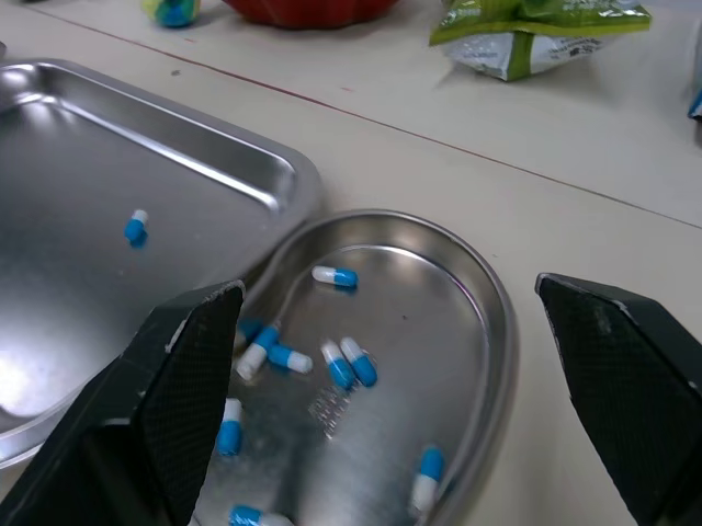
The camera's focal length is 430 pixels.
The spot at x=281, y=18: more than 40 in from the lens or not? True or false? False
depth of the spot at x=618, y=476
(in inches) Approximately 2.9 in
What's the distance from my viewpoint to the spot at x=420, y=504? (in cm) Approximately 13.9 cm
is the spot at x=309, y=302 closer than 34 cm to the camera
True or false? True
